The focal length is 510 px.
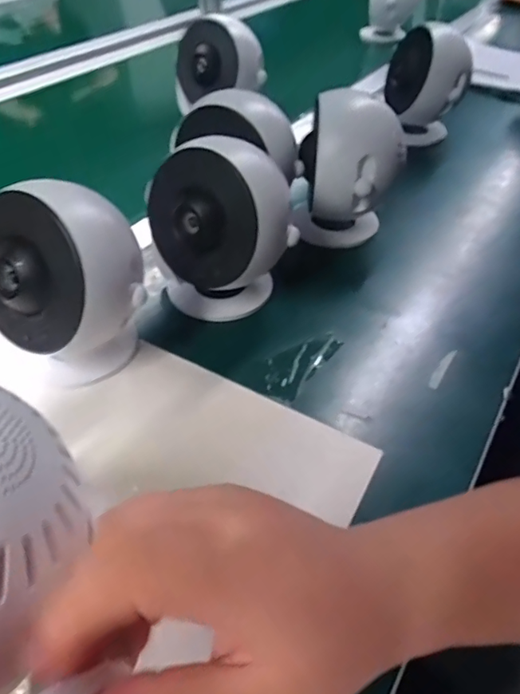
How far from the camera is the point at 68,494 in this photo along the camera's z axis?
0.166 m

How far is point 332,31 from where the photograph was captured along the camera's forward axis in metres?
1.056

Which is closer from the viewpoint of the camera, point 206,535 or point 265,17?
point 206,535

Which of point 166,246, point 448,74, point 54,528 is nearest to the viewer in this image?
point 54,528

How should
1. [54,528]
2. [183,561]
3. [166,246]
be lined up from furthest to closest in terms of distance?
[166,246]
[54,528]
[183,561]

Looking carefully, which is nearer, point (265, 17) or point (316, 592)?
point (316, 592)

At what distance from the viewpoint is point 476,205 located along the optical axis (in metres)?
0.600

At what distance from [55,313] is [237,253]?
5.31 inches

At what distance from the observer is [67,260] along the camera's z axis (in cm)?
30.9

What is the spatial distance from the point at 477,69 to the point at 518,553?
0.908 meters

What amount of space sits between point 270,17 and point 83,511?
1.235 metres

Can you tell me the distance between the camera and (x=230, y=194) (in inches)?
14.48

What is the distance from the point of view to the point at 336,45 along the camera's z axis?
3.500ft

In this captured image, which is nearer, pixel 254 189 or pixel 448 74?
pixel 254 189

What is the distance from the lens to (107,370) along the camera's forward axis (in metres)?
0.383

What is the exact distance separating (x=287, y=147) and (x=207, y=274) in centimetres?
14.7

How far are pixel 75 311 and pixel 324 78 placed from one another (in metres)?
1.016

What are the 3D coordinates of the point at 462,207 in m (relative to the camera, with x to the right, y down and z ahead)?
(0.243, -0.168, 0.615)

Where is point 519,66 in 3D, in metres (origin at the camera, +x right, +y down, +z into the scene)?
(0.387, -0.418, 0.765)

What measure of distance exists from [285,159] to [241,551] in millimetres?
385

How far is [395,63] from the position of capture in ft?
2.144

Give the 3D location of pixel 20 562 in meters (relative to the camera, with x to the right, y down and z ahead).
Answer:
(-0.066, 0.059, 0.141)

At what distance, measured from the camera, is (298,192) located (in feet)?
1.710
